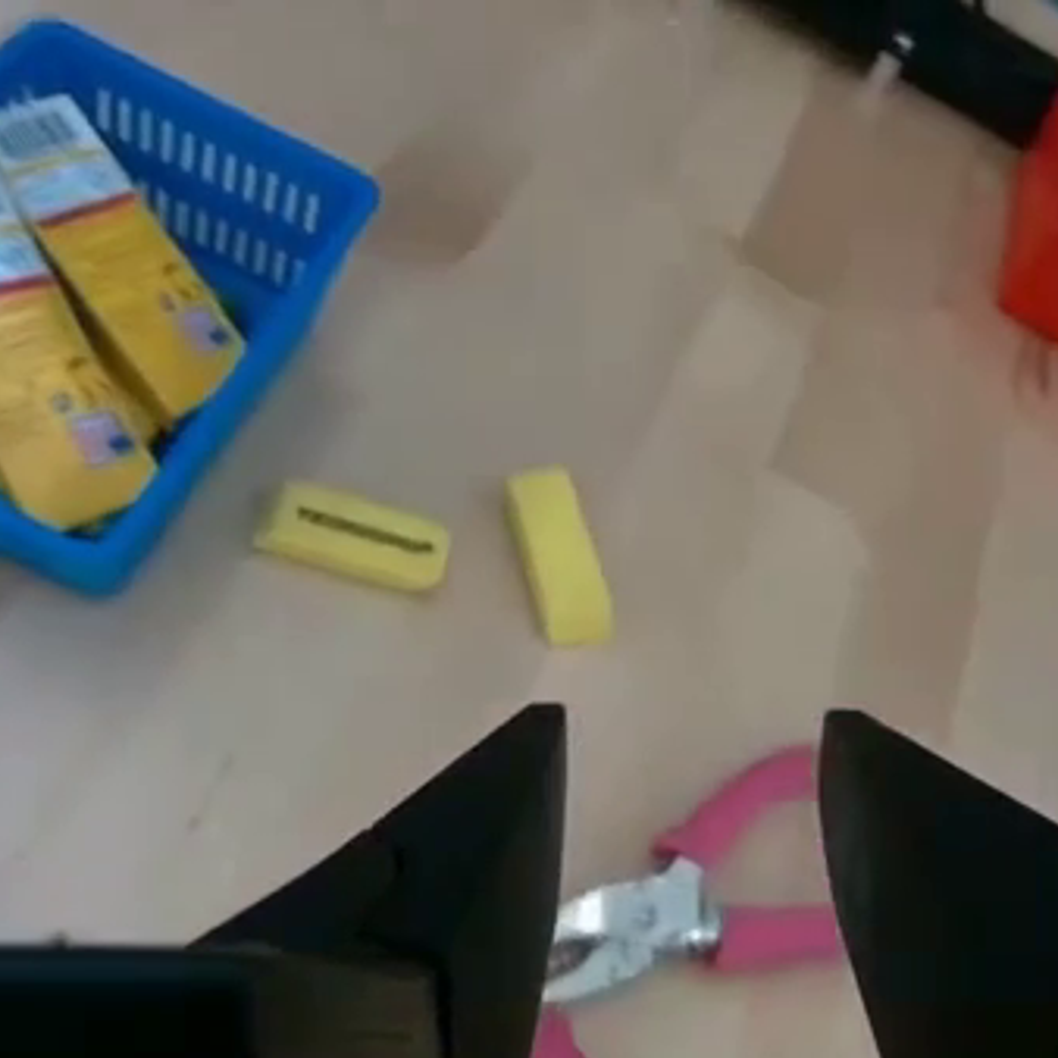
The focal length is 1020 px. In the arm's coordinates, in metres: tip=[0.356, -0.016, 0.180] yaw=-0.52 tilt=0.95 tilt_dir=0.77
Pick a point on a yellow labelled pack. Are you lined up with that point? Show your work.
Yellow labelled pack: at (32, 386)
Spot straight below the gripper: (380, 1009)
Gap right in the image: about -0.113 m
Gap up in the image: about 0.138 m
Image right, in the arm's axes = (cos(yaw), sin(yaw)) = (cos(-0.52), sin(-0.52)) = (0.868, -0.497)
Image up, in the arm's axes = (-sin(yaw), cos(yaw)) = (0.497, 0.868)
Move = gap right * image right + gap up * image up = -0.113 * (0.868, -0.497) + 0.138 * (0.497, 0.868) = (-0.029, 0.176) m
Goal = tip + move = (0.356, -0.016) + (-0.029, 0.176) = (0.327, 0.160) m
Distance to move = sqrt((-0.029)^2 + 0.176^2) = 0.178 m
Lined up (within 0.02 m)? 0.178 >= 0.02, so no
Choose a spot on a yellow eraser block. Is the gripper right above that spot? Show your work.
Yellow eraser block: at (546, 518)
Spot straight below the gripper: (380, 1009)
Gap right in the image: about 0.035 m
Gap up in the image: about 0.149 m
Image right, in the arm's axes = (cos(yaw), sin(yaw)) = (cos(-0.52), sin(-0.52)) = (0.868, -0.497)
Image up, in the arm's axes = (-sin(yaw), cos(yaw)) = (0.497, 0.868)
Move = gap right * image right + gap up * image up = 0.035 * (0.868, -0.497) + 0.149 * (0.497, 0.868) = (0.104, 0.112) m
Goal = tip + move = (0.356, -0.016) + (0.104, 0.112) = (0.460, 0.096) m
Distance to move = sqrt(0.104^2 + 0.112^2) = 0.153 m
Lined up (within 0.02 m)? 0.153 >= 0.02, so no
